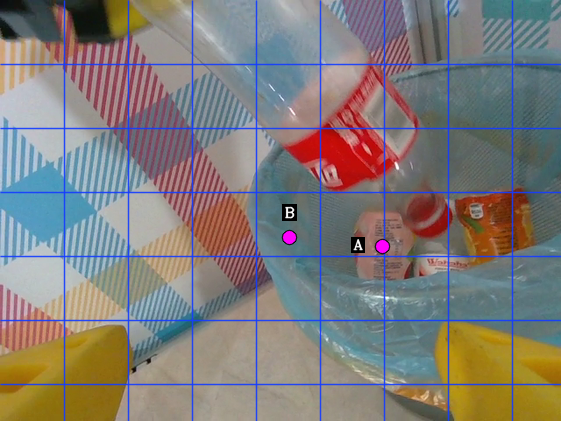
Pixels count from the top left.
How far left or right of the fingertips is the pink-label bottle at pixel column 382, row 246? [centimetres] 11.4 centimeters right
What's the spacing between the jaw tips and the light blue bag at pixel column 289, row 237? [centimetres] roughly 14.4 centimeters
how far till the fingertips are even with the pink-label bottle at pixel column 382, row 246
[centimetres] roughly 25.6 centimeters
